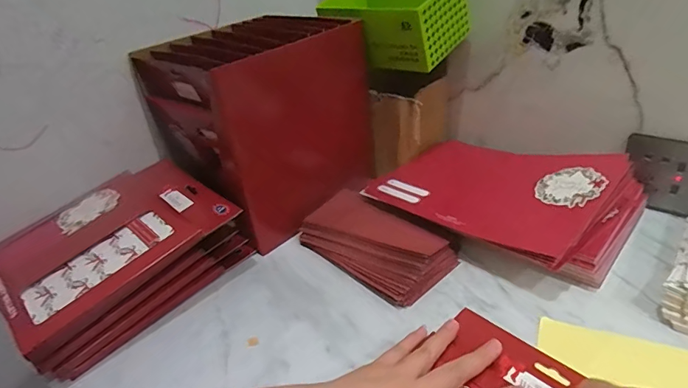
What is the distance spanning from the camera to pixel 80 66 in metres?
0.546

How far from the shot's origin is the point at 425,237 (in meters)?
0.528

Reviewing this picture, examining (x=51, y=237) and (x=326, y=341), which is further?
(x=51, y=237)

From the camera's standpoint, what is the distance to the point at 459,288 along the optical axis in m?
0.481

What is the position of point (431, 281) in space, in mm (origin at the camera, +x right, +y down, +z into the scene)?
(96, 96, 487)

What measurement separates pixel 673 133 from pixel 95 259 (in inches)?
25.60

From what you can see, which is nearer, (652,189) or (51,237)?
(51,237)

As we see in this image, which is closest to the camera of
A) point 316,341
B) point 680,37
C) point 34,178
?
point 316,341

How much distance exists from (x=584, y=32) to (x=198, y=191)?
500mm

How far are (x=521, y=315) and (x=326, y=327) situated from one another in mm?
194

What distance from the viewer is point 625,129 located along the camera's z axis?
54.5cm

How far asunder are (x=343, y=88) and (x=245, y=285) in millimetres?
293

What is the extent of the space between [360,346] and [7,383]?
1.453 ft

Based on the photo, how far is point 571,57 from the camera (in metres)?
0.555

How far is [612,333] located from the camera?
413mm

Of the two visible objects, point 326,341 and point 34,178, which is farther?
point 34,178

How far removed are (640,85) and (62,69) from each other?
2.231 feet

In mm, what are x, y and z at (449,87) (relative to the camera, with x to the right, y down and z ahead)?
(160, -162, 682)

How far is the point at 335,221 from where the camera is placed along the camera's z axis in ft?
1.878

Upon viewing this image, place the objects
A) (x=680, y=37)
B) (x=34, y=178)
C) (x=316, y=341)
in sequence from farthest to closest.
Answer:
(x=34, y=178), (x=680, y=37), (x=316, y=341)

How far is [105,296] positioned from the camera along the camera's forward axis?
0.419 m

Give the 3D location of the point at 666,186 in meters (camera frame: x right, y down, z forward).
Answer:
(0.387, -0.008, 0.540)

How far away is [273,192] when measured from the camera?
0.608m
